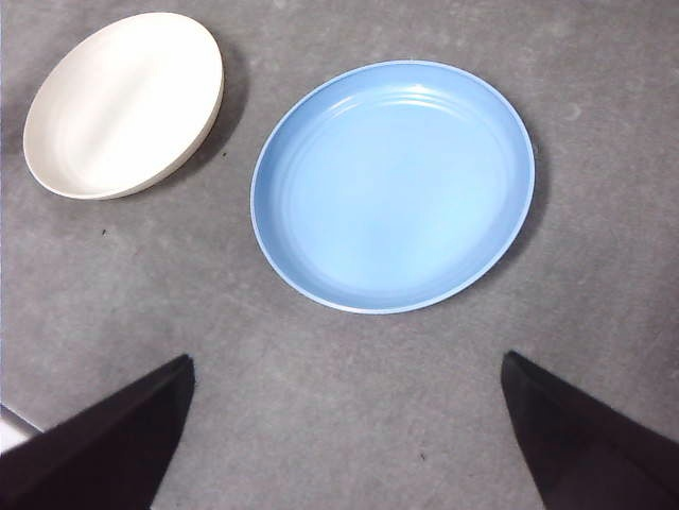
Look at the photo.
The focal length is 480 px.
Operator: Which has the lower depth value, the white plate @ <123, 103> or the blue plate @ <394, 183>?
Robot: the blue plate
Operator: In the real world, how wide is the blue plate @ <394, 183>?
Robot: 20 cm
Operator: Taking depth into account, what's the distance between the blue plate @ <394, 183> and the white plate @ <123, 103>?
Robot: 28 cm
